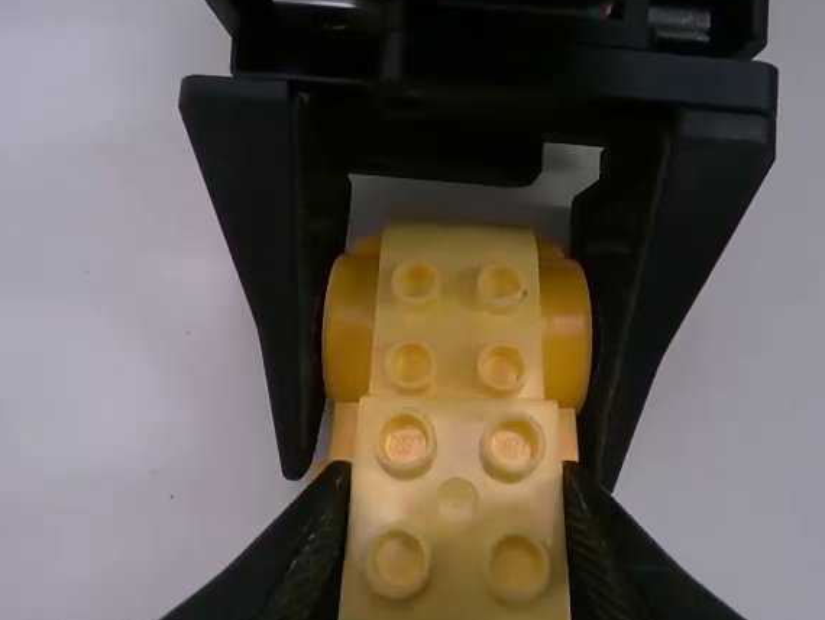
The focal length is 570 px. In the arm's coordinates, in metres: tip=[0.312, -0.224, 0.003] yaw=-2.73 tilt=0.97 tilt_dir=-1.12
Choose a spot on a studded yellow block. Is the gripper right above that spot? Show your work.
Studded yellow block: at (455, 529)
Where the gripper would land: (452, 493)
Offset right in the image ≈ 0.000 m
Offset up in the image ≈ -0.007 m
Image right, in the arm's axes = (cos(yaw), sin(yaw)) = (cos(-2.73), sin(-2.73)) = (-0.916, -0.400)
Image up, in the arm's axes = (-sin(yaw), cos(yaw)) = (0.400, -0.916)
Move = offset right × image right + offset up × image up = 0.000 × (-0.916, -0.400) + (-0.007) × (0.400, -0.916) = (-0.003, 0.006) m
Target = tip + move = (0.312, -0.224) + (-0.003, 0.006) = (0.309, -0.218) m
Distance to move = √((-0.003)² + 0.006²) = 0.007 m
Lined up (within 0.02 m)? 0.007 < 0.02, so yes
